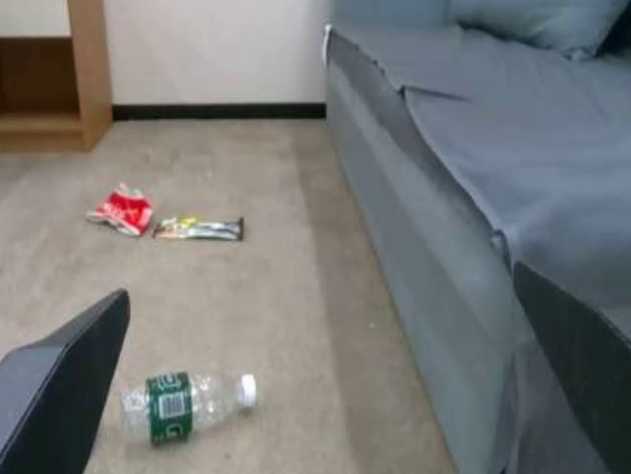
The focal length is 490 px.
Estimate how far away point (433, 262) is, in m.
0.606
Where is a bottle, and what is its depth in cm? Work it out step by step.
Location: (162, 411)
Edge pixels: (123, 418), (256, 386)
Span in the image = sqrt((256 - 123)**2 + (418 - 386)**2) = 137 px
Physical span ~ 17.6 cm
Distance from the camera = focal length * physical span / span in the image = 490 * 17.6 / 137 = 62.9 cm
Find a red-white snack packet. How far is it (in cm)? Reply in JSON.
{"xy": [126, 209], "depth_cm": 116.7}
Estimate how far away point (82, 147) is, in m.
1.572
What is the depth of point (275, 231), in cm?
113.6
